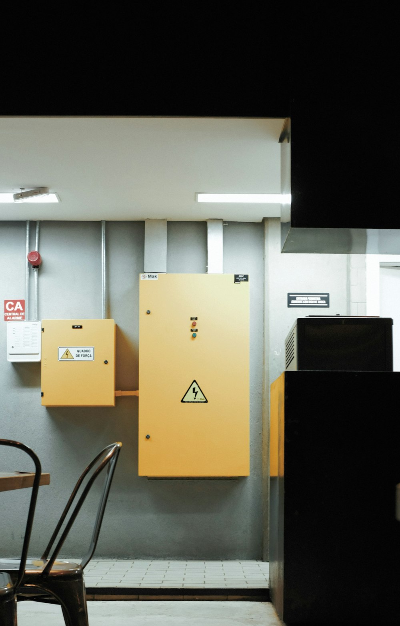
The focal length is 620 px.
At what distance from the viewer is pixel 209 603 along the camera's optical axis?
361 centimetres

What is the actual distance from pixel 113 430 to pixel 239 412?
1000 millimetres

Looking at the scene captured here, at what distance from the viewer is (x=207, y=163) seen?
3.70 metres

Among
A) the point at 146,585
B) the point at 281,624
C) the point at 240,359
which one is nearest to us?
the point at 281,624

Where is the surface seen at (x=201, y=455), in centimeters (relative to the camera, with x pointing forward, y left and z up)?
(446, -1, -103)

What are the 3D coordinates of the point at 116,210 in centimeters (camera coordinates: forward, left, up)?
(464, 63, 77)

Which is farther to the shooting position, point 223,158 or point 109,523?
point 109,523

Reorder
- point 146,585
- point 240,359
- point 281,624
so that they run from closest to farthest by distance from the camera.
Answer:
1. point 281,624
2. point 146,585
3. point 240,359

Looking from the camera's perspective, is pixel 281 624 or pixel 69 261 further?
pixel 69 261

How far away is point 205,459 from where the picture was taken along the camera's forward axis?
446 cm

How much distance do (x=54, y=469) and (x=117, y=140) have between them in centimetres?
260

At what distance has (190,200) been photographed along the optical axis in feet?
14.5

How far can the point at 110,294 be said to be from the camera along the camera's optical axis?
4902 millimetres

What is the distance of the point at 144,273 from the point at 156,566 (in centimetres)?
213

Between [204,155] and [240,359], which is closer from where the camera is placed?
[204,155]

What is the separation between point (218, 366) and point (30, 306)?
1573mm

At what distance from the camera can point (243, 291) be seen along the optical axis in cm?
457

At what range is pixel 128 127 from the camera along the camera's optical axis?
10.5 feet

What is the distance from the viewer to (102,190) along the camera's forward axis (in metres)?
4.20

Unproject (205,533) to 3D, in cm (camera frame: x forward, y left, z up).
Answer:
(464, -4, -165)

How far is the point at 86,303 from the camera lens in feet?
16.0

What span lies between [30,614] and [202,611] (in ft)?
3.15

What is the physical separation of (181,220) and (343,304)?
56.0 inches
